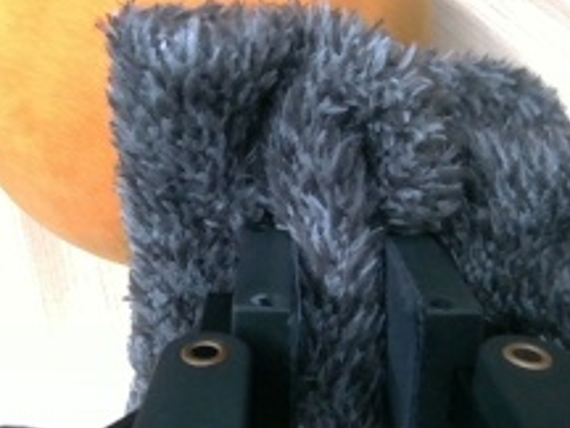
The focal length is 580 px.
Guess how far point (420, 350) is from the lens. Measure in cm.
7.2 cm
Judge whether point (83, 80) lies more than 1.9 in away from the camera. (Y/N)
Y
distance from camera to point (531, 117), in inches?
3.7 in
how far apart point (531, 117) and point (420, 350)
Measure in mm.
45 mm
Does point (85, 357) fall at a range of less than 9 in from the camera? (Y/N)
Y
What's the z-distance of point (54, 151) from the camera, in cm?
12.8 cm
